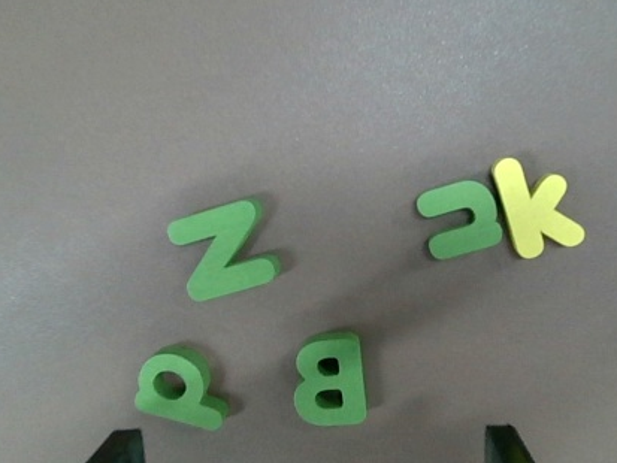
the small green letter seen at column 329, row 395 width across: 2.1 cm
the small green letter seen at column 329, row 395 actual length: 3.3 cm
